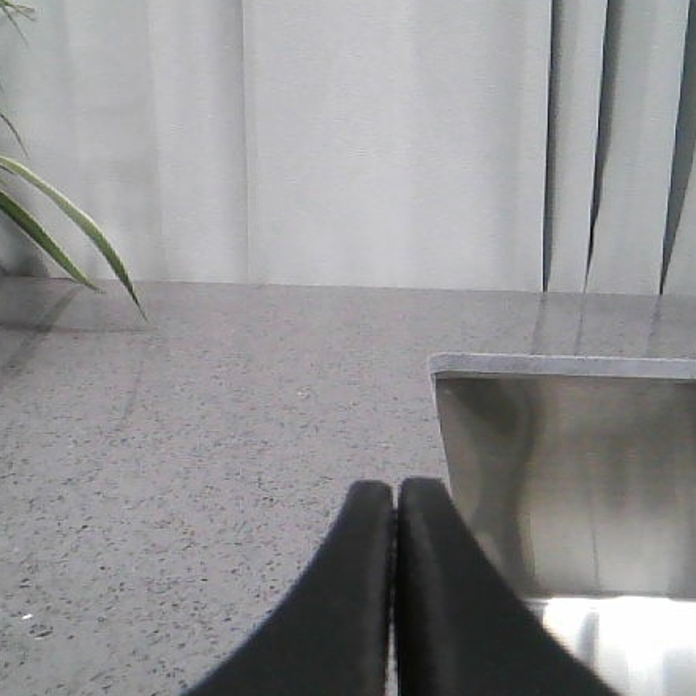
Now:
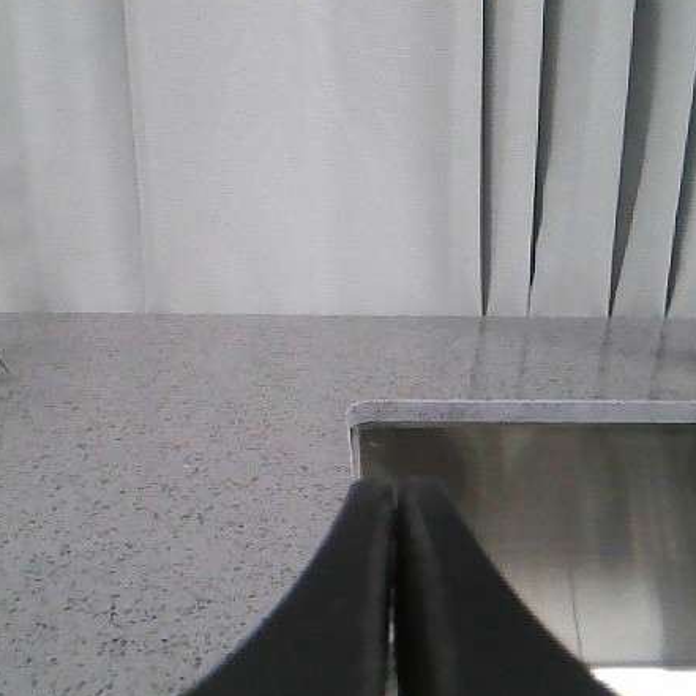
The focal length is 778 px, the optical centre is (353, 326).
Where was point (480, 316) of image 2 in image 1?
[541, 292]
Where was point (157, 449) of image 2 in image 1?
[274, 381]
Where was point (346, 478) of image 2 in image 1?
[429, 406]
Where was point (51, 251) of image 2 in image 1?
[171, 228]
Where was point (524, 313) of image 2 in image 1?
[581, 289]
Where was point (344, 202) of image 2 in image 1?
[423, 189]
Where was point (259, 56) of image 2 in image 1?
[354, 61]
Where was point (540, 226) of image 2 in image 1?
[598, 212]
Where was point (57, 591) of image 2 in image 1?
[216, 468]
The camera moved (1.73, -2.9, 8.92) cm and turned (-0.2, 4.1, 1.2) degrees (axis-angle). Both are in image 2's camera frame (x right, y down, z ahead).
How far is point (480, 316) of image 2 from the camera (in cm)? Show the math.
Same point in image 1: (541, 292)
Lens distortion: small
Corrected for the turn = (541, 292) rotated by (0.2, -4.1, -1.2) degrees = (482, 286)
Shift in y = 286 - 316 = -30 px
Pixels from centre = 286 - 326 = -40 px
Depth = (focal length * move down - pixels from centre * move ahead) / shift = (778 * (-2.9) - (-40) * 8.92) / (-30) = (-2256.2 - (-356.8)) / (-30) = -1899.4 / (-30) = 63.3 cm
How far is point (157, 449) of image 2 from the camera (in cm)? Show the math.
Same point in image 1: (274, 381)
Lens distortion: small
Corrected for the turn = (274, 381) rotated by (0.2, -4.1, -1.2) degrees = (218, 381)
Shift in y = 381 - 449 = -68 px
Pixels from centre = 381 - 326 = 55 px
Depth = (focal length * move down - pixels from centre * move ahead) / shift = (778 * (-2.9) - 55 * 8.92) / (-68) = (-2256.2 - 490.6) / (-68) = -2746.8 / (-68) = 40.4 cm
